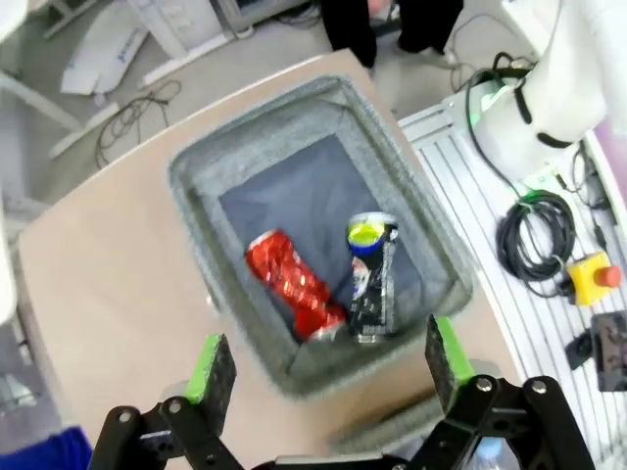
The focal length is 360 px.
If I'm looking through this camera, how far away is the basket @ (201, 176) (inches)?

Approx. 15.5 inches.

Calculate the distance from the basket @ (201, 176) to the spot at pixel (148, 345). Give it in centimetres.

Approx. 22.2 centimetres.

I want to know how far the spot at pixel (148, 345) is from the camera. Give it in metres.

Approx. 0.405 metres.

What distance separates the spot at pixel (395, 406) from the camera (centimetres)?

Approx. 38.0 centimetres.

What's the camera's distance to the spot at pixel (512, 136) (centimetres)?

Approx. 44.5 centimetres.

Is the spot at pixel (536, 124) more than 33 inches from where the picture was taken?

No.

